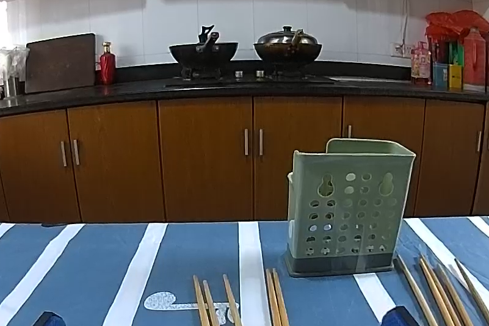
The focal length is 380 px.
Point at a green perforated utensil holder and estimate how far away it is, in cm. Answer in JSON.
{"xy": [348, 192], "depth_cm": 37.1}
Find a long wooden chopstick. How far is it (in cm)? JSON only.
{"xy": [284, 319], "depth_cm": 33.2}
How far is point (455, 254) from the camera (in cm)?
43.6
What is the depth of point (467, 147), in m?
1.54
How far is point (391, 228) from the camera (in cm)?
39.1
